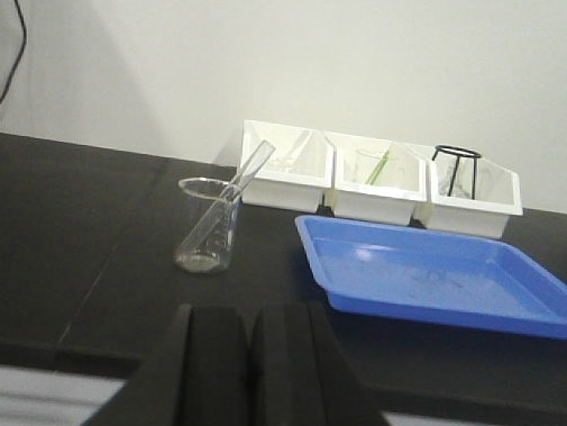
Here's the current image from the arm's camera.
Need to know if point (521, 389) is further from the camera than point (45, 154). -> No
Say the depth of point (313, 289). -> 64.7 cm
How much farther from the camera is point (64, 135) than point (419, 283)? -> 42.7 cm
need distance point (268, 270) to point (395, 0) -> 69.6 cm
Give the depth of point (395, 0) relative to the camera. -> 110.8 cm
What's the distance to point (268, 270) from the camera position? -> 68.0 cm
